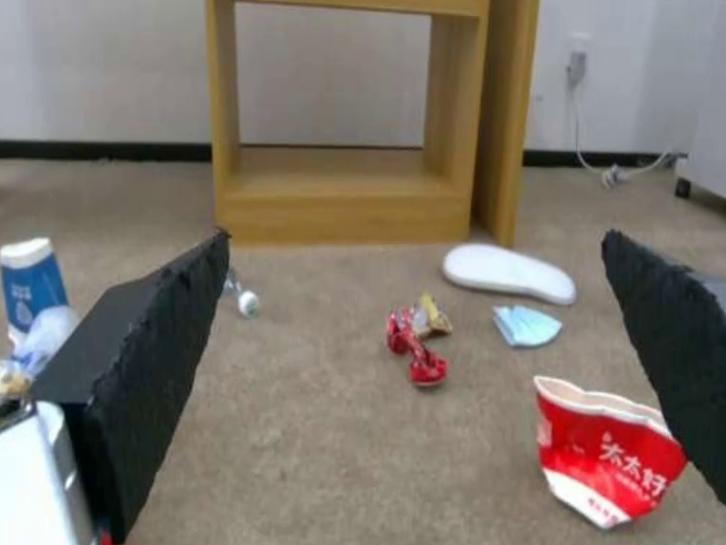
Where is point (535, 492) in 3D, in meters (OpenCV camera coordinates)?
(0.203, 0.193, 0.531)

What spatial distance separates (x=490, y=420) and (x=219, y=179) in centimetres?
68.3

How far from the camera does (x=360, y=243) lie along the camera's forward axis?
1072 mm

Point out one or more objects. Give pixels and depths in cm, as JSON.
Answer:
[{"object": "bowl", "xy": [605, 460], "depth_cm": 50.5}]

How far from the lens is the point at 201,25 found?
1.482 m

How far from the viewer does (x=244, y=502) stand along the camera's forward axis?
512mm

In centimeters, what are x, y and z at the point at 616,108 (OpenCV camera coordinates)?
(99.7, -48.4, 172.6)

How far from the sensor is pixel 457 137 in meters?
1.109

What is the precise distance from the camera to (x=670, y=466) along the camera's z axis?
0.459 metres

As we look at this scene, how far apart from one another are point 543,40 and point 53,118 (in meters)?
1.706

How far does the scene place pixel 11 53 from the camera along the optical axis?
143.7 cm

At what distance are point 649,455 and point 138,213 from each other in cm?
116.3

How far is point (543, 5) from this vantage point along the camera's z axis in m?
1.604

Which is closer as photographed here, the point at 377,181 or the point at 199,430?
the point at 199,430

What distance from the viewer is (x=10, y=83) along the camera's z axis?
4.779ft

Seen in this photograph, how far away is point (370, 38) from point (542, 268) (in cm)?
93.4

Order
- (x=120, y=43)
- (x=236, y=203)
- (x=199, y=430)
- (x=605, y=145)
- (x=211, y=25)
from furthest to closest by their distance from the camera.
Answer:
(x=605, y=145), (x=120, y=43), (x=236, y=203), (x=211, y=25), (x=199, y=430)

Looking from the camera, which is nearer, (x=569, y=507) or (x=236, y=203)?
(x=569, y=507)
